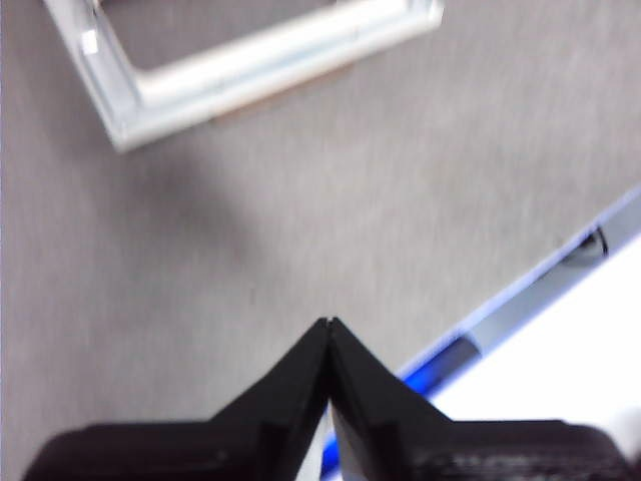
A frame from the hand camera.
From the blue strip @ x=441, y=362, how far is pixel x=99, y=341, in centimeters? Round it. It comes to 25 cm.
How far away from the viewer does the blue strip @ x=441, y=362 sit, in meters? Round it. Somewhere near 0.35 m.
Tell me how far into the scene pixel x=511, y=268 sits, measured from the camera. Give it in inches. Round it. 15 in or so.
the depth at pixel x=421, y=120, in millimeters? It's roughly 411 mm from the lens.
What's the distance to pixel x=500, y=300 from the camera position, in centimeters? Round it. It's 37 cm away.
